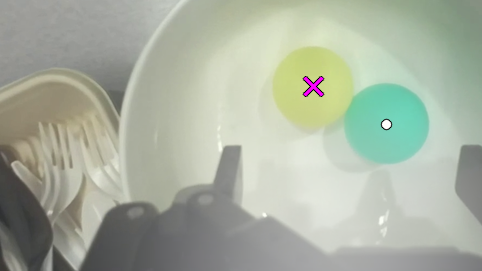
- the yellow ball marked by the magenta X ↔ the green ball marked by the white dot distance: 0.038 meters
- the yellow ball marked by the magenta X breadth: 0.039 meters
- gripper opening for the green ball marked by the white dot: 0.040 meters
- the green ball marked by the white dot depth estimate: 0.187 meters
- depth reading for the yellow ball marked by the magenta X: 0.192 meters
